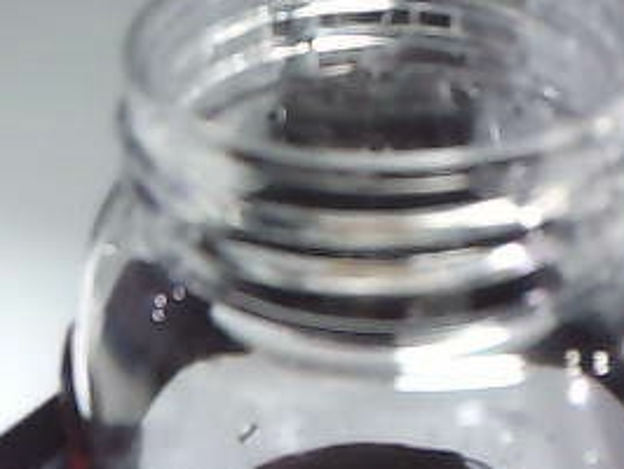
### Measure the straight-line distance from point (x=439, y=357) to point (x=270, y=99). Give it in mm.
I'd say 33 mm.

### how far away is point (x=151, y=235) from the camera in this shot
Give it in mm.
I'd estimate 94 mm.

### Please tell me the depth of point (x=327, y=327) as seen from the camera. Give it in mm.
That's 86 mm.

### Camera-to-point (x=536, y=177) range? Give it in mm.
That's 88 mm.

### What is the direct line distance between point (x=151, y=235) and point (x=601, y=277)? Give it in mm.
Somewhere around 39 mm.

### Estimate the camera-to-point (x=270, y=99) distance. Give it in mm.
About 104 mm.

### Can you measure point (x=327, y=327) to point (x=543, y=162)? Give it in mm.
My estimate is 23 mm.

